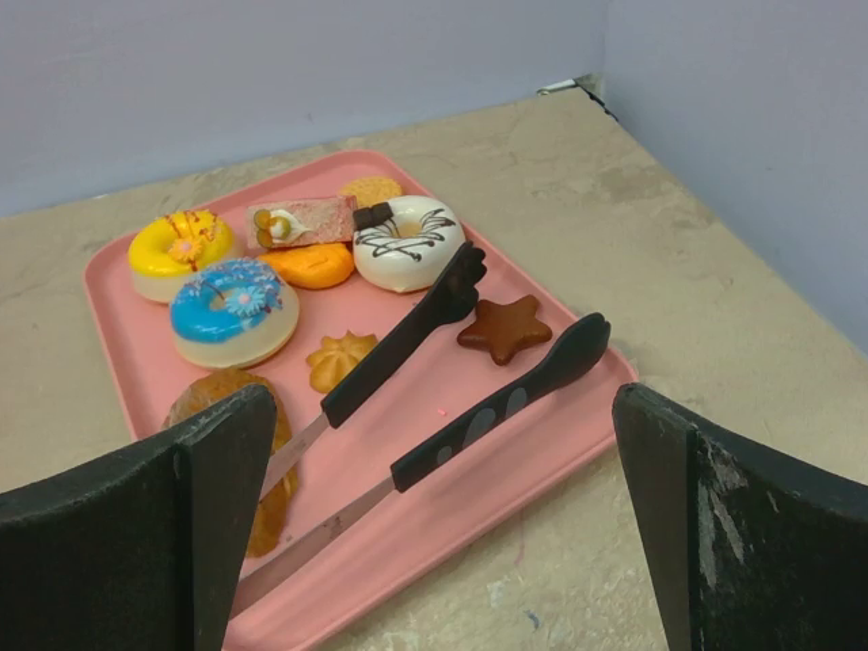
Which way should a virtual pan shift the view, right or left, so that the blue doughnut at pixel <240, 278> drifts toward the centre?
=> left
Which side of the yellow doughnut at pixel <185, 243> would you tap to send it toward the middle of the picture, right or left?
=> left
